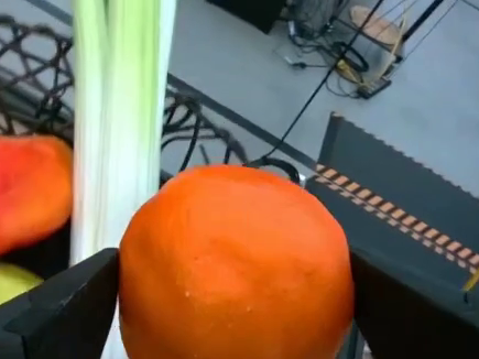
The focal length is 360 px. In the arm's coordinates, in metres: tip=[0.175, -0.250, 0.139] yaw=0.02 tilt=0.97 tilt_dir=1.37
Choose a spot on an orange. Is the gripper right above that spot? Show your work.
Orange: pixel (236, 281)
Where the gripper would land: (229, 260)
Gap right in the image ≈ -0.008 m
Gap up in the image ≈ -0.016 m
Image right, in the arm's axes = (cos(yaw), sin(yaw)) = (cos(0.02), sin(0.02)) = (1.000, 0.020)
Image up, in the arm's axes = (-sin(yaw), cos(yaw)) = (-0.020, 1.000)
Move = gap right × image right + gap up × image up = -0.008 × (1.000, 0.020) + (-0.016) × (-0.020, 1.000) = (-0.008, -0.016) m
Goal = tip + move = (0.175, -0.250) + (-0.008, -0.016) = (0.167, -0.266) m
Distance to move = √((-0.008)² + (-0.016)²) = 0.018 m
Lined up (within 0.02 m)? 0.018 < 0.02, so yes
